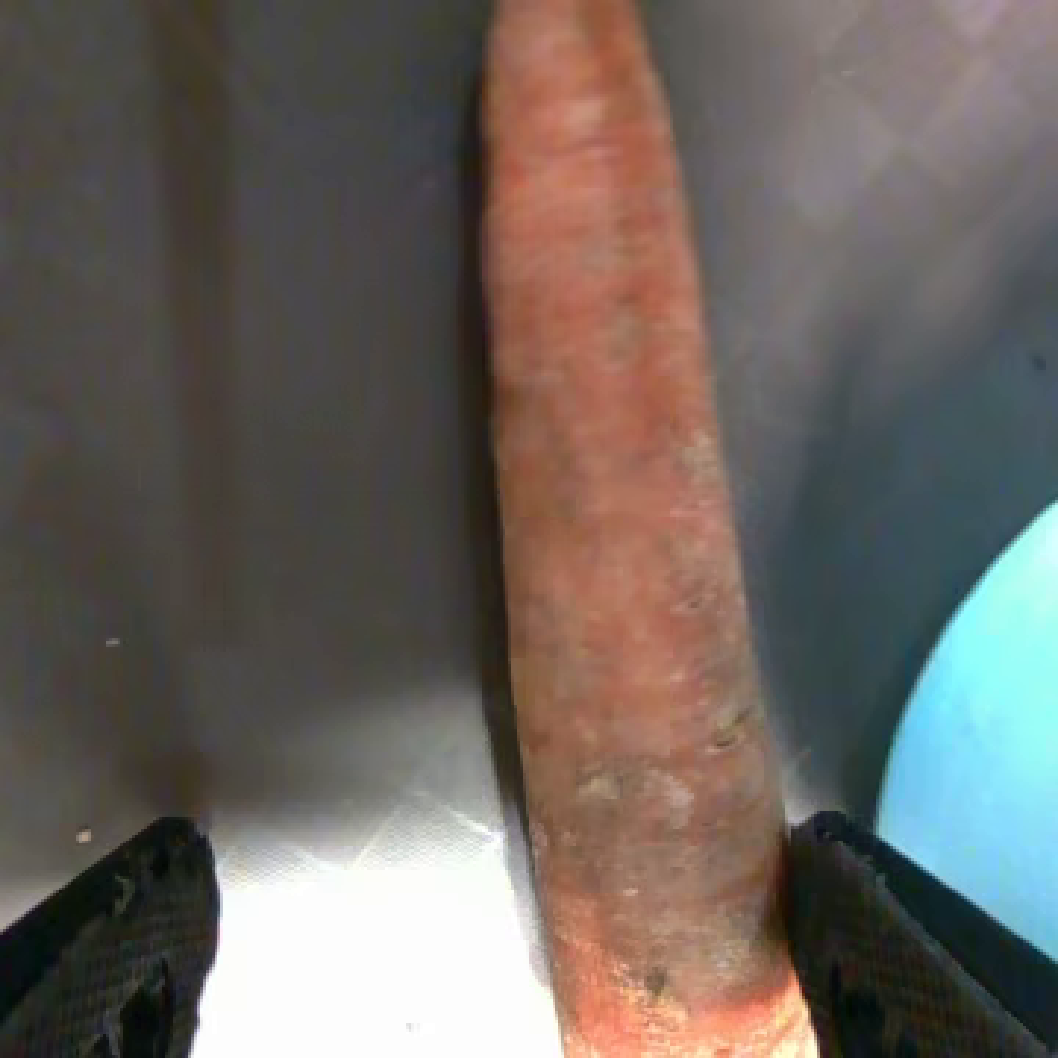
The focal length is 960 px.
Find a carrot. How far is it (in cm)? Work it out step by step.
Location: (648, 753)
Opposite edges: (503, 547), (731, 517)
Size in the image = √((731 − 503)² + (547 − 517)²) = 230 px
Physical size ≈ 2.2 cm
Distance = focal length × physical size ÷ size in the image = 960 × 2.2 ÷ 230 = 9.2 cm
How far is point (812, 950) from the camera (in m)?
0.089
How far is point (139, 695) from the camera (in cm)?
9.6
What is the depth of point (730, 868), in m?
0.092
